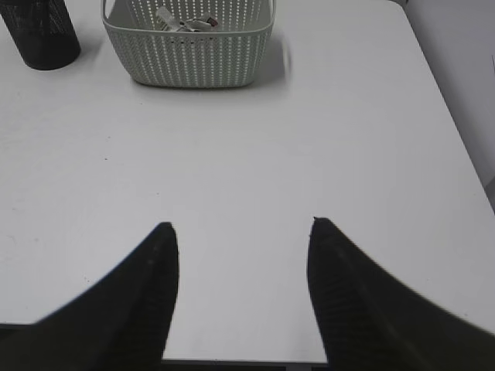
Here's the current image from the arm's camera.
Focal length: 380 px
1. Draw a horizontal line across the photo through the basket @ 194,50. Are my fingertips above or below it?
Below.
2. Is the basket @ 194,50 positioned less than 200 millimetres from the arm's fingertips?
No.
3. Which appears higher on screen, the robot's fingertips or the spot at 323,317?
The robot's fingertips.
